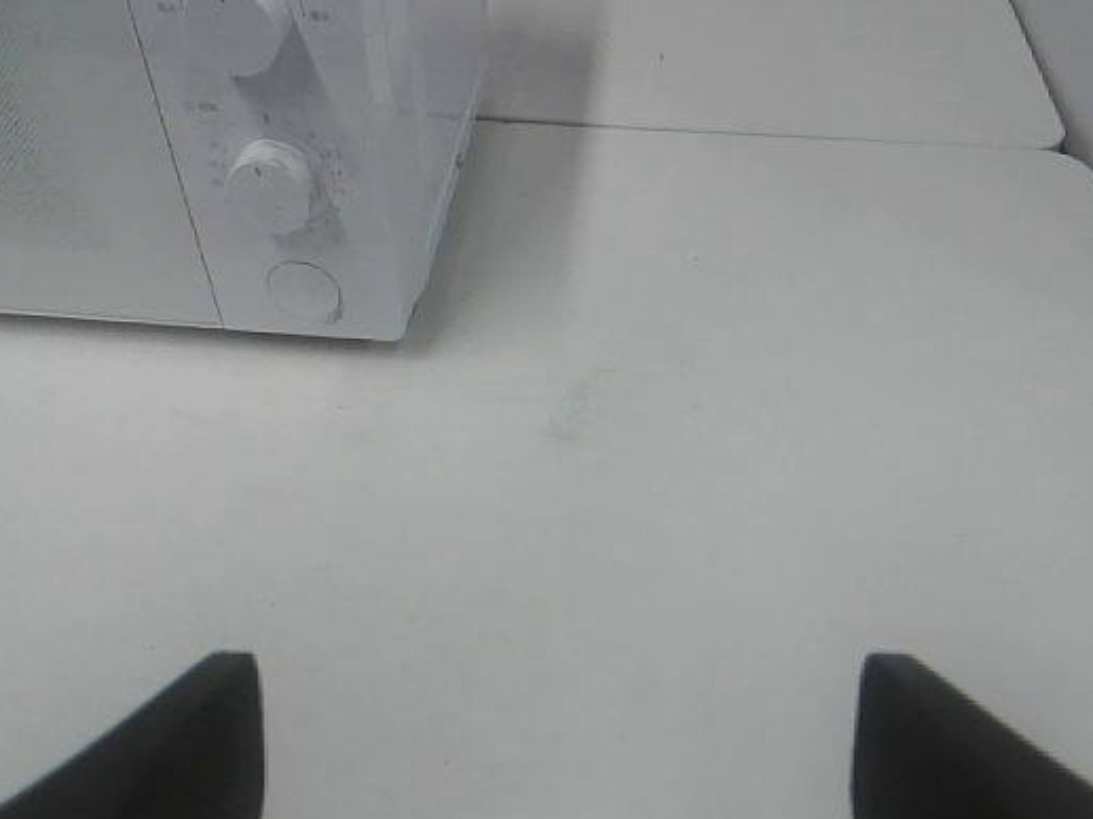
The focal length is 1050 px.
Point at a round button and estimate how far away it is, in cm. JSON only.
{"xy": [239, 24], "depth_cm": 40.0}
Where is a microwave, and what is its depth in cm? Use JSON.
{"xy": [165, 153], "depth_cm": 46.5}
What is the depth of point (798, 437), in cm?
50.6
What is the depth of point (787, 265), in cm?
59.9
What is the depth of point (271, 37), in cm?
40.2
